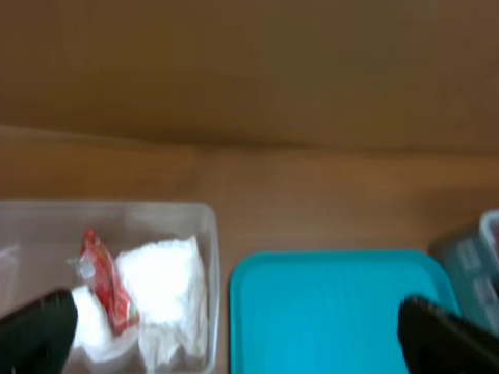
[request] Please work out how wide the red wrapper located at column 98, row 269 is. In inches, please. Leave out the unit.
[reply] 1.5
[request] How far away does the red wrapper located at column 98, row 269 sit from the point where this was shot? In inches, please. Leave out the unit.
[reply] 16.5
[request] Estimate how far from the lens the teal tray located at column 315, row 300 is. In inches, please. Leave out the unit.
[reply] 17.7
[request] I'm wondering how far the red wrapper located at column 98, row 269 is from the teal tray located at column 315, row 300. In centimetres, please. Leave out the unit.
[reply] 28.3
